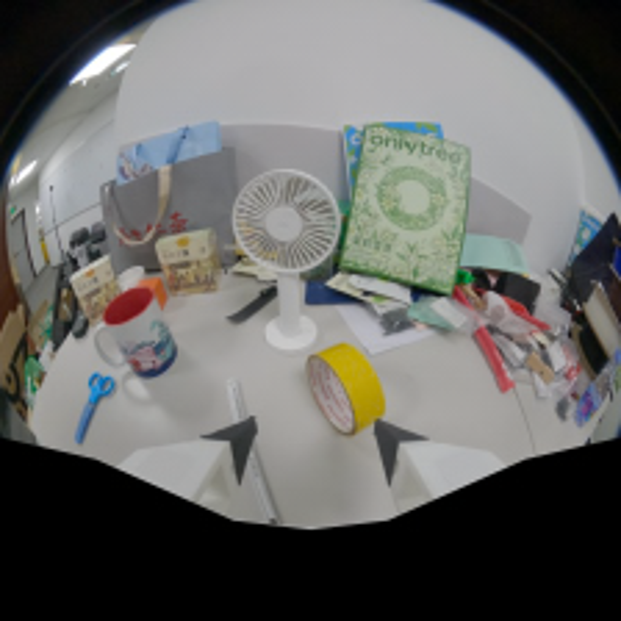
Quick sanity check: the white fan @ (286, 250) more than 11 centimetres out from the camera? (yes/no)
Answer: Yes
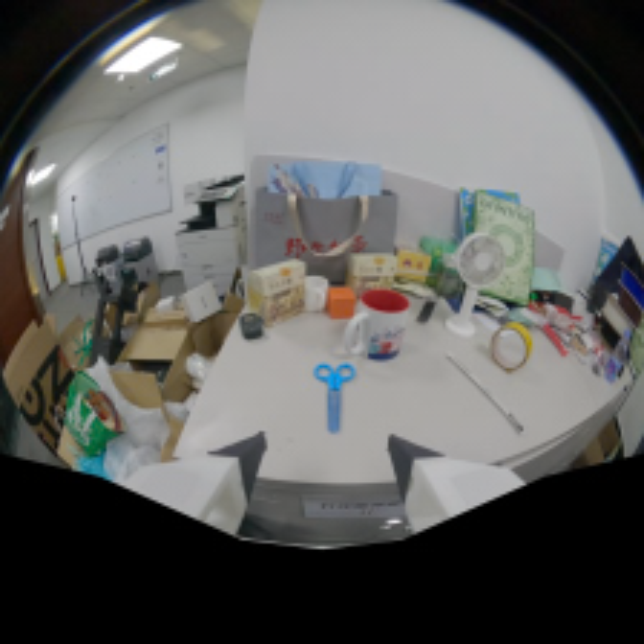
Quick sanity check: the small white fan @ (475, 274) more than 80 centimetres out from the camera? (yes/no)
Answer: No
